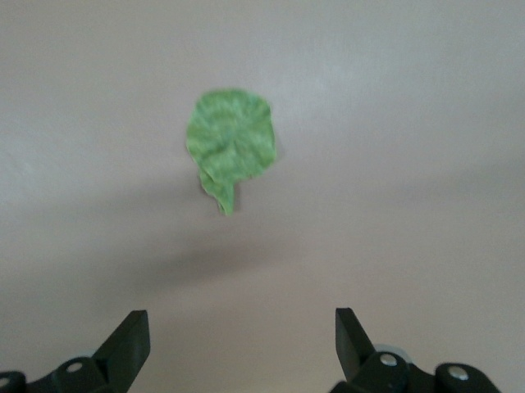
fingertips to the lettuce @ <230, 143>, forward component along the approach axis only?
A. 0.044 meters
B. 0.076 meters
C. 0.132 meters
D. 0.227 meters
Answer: D.
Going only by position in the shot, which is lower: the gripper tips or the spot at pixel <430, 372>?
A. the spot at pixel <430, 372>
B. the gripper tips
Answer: A.
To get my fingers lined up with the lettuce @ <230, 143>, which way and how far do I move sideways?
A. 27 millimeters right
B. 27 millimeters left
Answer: B.
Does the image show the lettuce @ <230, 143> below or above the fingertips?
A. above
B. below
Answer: A.
